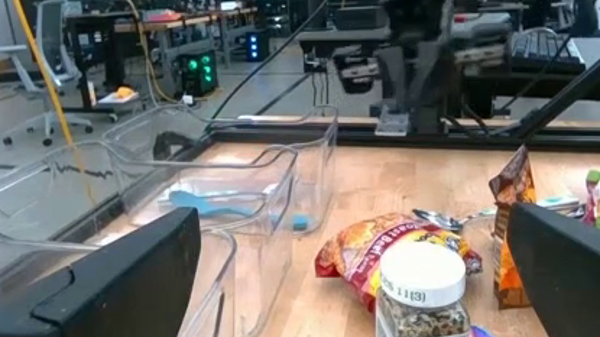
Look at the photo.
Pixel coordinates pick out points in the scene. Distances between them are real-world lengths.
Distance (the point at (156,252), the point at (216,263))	22.0 centimeters
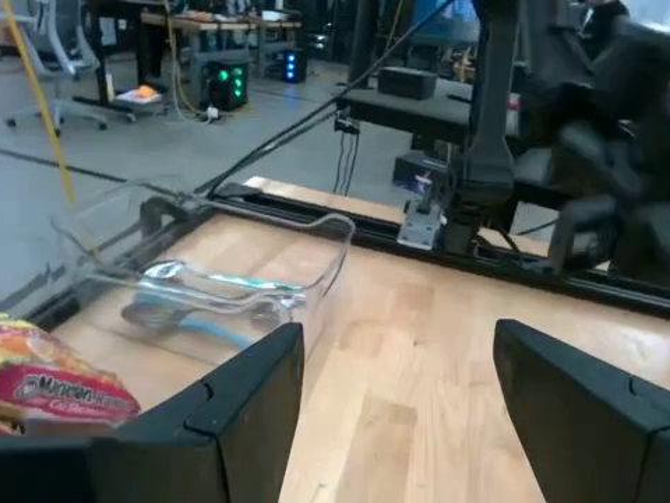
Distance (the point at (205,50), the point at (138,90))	79.8 centimeters
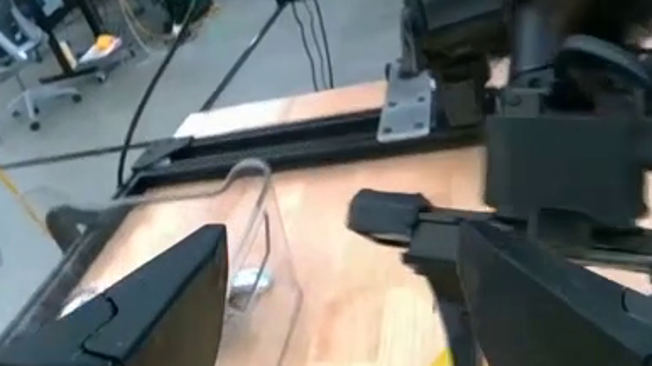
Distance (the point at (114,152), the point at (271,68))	102.9 centimeters
